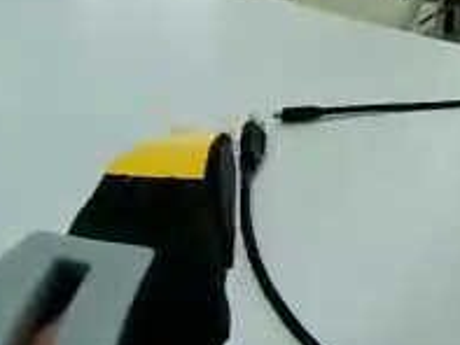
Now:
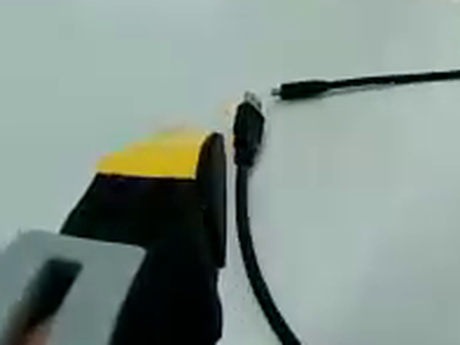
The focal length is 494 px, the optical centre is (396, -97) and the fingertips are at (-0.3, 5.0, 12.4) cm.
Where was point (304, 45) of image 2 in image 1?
[305, 75]
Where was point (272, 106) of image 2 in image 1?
[274, 127]
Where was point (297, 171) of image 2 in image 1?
[301, 190]
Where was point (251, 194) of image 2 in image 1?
[255, 200]
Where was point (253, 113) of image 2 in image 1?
[256, 130]
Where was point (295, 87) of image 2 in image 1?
[296, 111]
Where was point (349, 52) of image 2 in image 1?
[347, 82]
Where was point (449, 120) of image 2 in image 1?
[441, 147]
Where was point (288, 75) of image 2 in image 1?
[289, 101]
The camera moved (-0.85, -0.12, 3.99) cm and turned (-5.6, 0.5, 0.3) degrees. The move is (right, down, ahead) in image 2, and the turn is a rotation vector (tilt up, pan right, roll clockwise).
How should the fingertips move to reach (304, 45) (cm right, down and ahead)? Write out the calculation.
In image 1: (305, 75)
Lens distortion: too large to triangulate
Depth by eye ~ 36.6 cm
Right of the camera ~ -7.1 cm
Down from the camera ~ 11.0 cm
From the fingertips = (right, down, depth) - fingertips = (-7.1, 11.0, 36.6) - (-0.3, 5.0, 12.4) = (-6.8, 6.0, 24.2) cm
Between the fingers? no
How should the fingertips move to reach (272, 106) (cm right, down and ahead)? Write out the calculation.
In image 1: (274, 127)
Lens distortion: too large to triangulate
Depth by eye ~ 27.4 cm
Right of the camera ~ -7.5 cm
Down from the camera ~ 12.3 cm
From the fingertips = (right, down, depth) - fingertips = (-7.5, 12.3, 27.4) - (-0.3, 5.0, 12.4) = (-7.2, 7.3, 15.0) cm
Between the fingers? no
